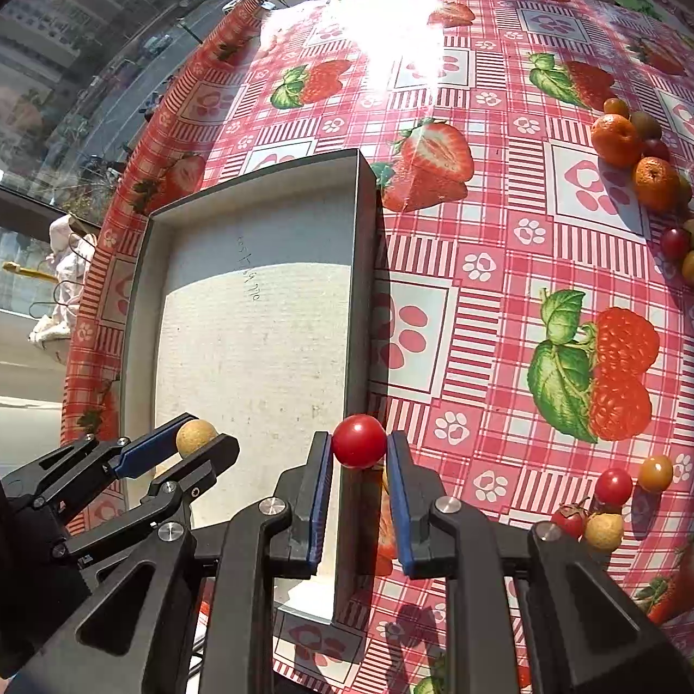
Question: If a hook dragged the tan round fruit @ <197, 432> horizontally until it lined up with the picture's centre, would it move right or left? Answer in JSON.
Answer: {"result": "right"}

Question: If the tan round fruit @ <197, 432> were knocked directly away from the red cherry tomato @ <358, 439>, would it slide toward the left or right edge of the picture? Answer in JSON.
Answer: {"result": "left"}

